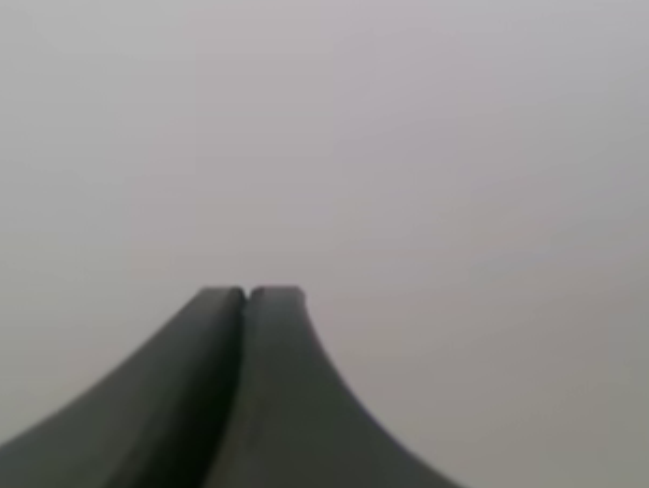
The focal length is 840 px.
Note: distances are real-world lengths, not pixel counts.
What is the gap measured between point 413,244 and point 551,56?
0.134 metres

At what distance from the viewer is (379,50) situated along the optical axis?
47.7cm

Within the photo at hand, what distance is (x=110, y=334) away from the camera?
52.1 centimetres

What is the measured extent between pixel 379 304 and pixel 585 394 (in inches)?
5.16

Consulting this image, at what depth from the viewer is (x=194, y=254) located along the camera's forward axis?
0.508 meters

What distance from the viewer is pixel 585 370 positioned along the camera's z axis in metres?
0.495

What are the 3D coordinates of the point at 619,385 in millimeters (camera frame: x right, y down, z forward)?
(172, 82, 495)

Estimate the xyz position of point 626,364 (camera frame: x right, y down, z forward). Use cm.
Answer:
(17.6, 6.9, 49.2)

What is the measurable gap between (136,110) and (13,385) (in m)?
0.186

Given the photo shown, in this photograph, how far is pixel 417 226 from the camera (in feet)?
1.613

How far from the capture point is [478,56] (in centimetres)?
47.2

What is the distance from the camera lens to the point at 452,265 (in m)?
0.493

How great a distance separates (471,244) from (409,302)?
0.050 meters

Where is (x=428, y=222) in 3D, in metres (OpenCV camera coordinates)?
(0.061, -0.013, 0.491)

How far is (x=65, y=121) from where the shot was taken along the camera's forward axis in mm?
503

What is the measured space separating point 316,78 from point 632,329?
0.235 m

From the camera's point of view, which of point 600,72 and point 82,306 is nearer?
point 600,72

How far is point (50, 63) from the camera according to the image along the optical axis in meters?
0.497

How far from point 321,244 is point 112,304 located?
0.434ft
